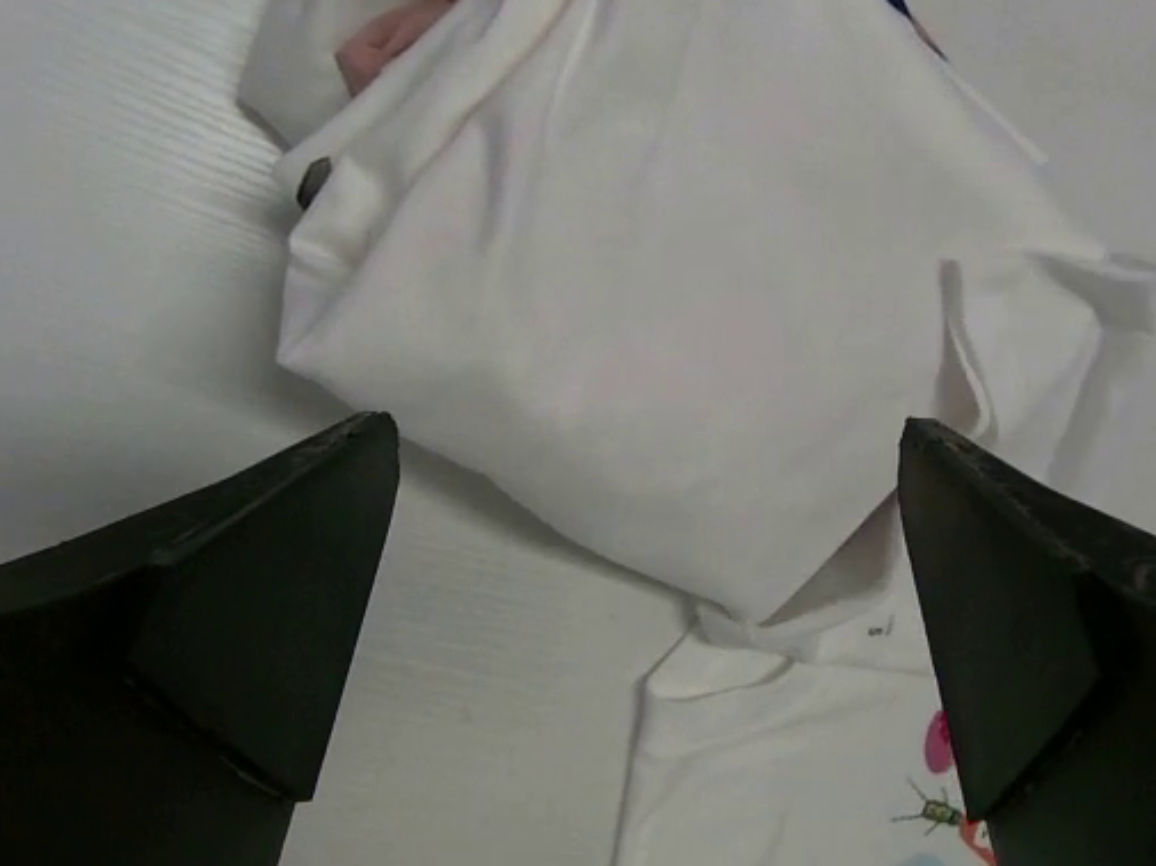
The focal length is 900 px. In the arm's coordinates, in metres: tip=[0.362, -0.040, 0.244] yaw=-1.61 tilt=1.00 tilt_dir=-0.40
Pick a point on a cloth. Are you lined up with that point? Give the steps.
Cloth: at (670, 309)
Going straight down, the gripper lands at: (459, 400)
Error right in the image ≈ 0.068 m
Error up in the image ≈ 0.028 m
Image right, in the arm's axes = (cos(yaw), sin(yaw)) = (cos(-1.61), sin(-1.61)) = (-0.039, -0.999)
Image up, in the arm's axes = (-sin(yaw), cos(yaw)) = (0.999, -0.039)
Move = error right · image right + error up · image up = 0.068 · (-0.039, -0.999) + 0.028 · (0.999, -0.039) = (0.025, -0.069) m
Target = tip + move = (0.362, -0.040) + (0.025, -0.069) = (0.387, -0.109) m
Distance to move = √(0.025² + (-0.069)²) = 0.073 m
Lined up (within 0.02 m)? 0.073 ≥ 0.02, so no
